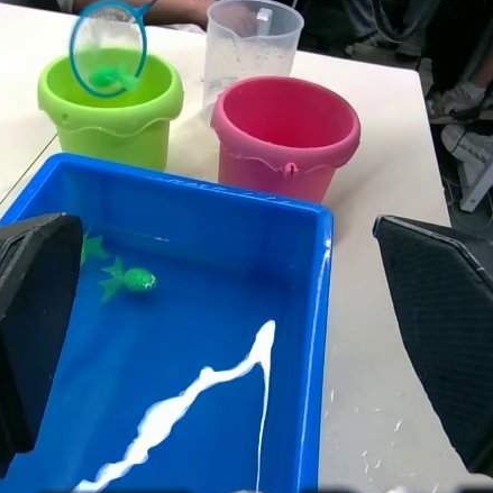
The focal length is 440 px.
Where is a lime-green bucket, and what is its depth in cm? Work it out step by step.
Location: (124, 128)
Edges: (38, 89), (175, 116)
Size in the image = sqrt((175 - 38)**2 + (116 - 89)**2) = 140 px
Real size ~ 10.2 cm
Depth = focal length * real size / size in the image = 440 * 10.2 / 140 = 32.1 cm
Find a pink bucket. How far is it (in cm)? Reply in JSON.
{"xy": [286, 129], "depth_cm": 39.6}
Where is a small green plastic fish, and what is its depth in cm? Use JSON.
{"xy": [136, 280], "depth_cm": 30.0}
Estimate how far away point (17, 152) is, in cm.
42.6
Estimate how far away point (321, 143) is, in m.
0.387
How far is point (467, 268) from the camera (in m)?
0.068
